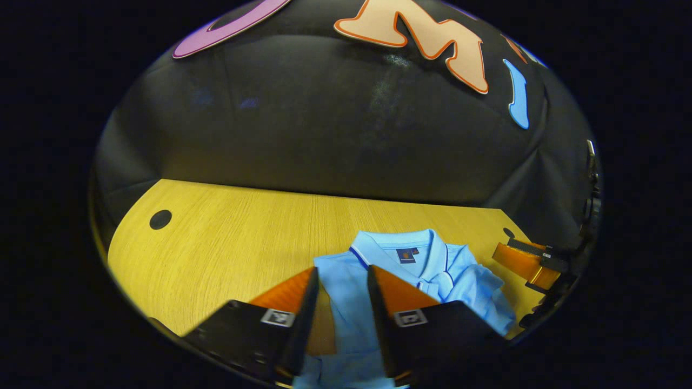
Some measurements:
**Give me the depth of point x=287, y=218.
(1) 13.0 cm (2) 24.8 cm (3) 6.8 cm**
(2) 24.8 cm

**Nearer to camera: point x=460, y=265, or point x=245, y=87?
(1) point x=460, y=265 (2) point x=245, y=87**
(2) point x=245, y=87

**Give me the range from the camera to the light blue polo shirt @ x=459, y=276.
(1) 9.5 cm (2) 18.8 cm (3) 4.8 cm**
(2) 18.8 cm

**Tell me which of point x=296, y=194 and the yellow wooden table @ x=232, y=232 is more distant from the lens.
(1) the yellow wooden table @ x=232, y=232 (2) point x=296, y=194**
(2) point x=296, y=194

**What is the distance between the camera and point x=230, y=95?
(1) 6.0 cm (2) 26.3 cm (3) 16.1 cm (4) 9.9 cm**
(3) 16.1 cm

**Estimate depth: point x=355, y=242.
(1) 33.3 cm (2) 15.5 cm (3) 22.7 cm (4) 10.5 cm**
(3) 22.7 cm

